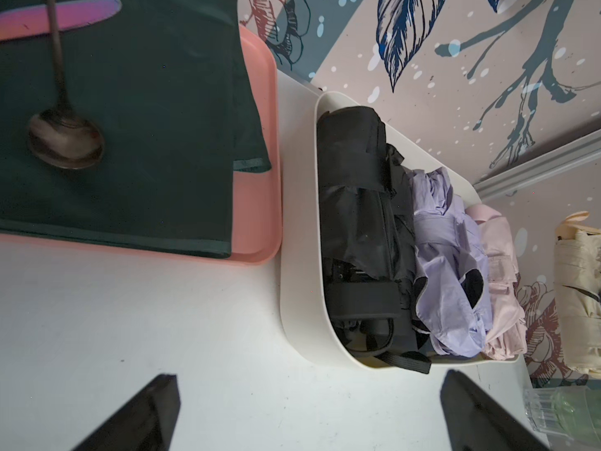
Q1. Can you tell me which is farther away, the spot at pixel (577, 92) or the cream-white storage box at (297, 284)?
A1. spot at pixel (577, 92)

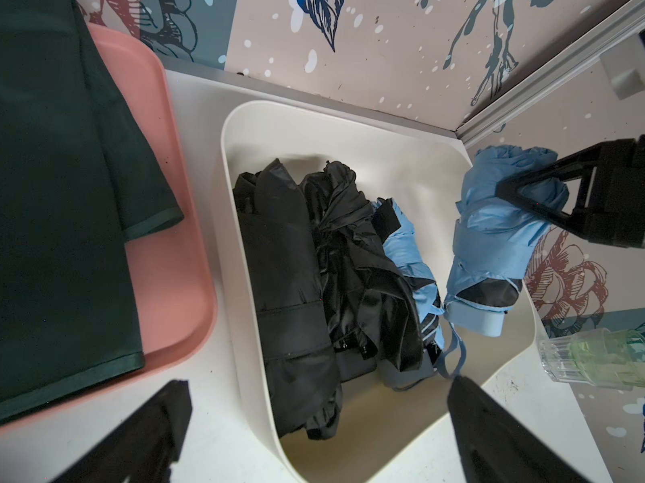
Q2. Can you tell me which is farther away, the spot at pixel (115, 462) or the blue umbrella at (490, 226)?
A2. blue umbrella at (490, 226)

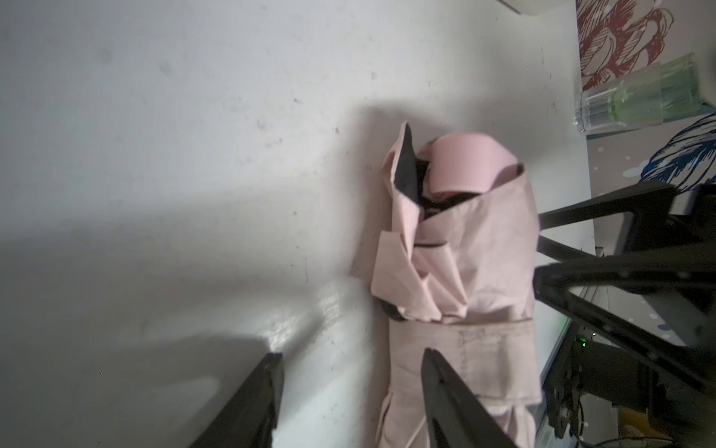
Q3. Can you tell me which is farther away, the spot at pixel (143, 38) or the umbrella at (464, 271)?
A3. umbrella at (464, 271)

